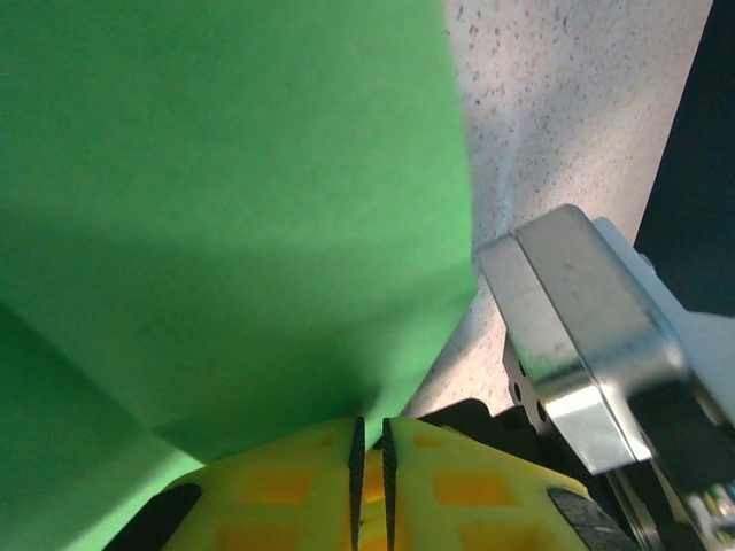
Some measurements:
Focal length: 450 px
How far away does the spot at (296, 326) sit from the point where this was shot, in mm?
84 millimeters.
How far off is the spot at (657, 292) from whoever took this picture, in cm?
7.4 centimeters.
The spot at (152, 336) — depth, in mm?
66 millimeters.
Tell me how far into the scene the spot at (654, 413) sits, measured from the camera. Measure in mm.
68 millimeters.
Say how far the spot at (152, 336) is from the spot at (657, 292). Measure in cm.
8.1 centimeters.
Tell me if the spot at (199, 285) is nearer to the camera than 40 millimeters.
No.
